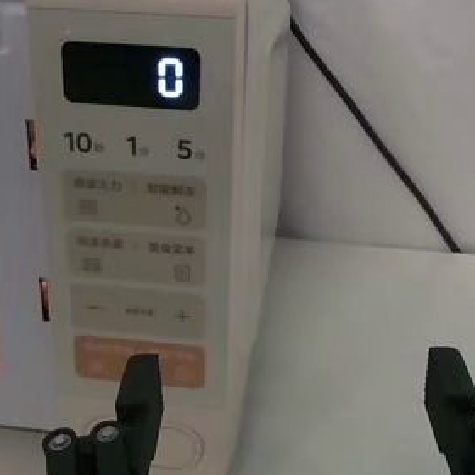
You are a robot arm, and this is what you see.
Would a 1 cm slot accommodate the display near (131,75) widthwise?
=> No
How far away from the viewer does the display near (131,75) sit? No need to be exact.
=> About 26 cm
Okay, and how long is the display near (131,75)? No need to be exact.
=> About 5 cm
